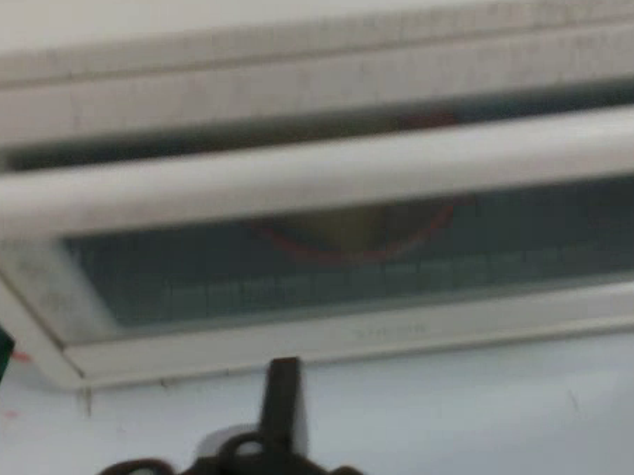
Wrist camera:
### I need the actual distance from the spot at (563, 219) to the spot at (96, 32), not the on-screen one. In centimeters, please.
about 26.3 centimeters

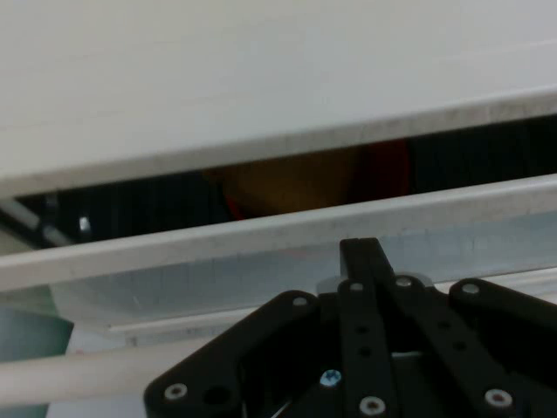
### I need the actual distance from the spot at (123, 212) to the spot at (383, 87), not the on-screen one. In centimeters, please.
about 32.4 centimeters

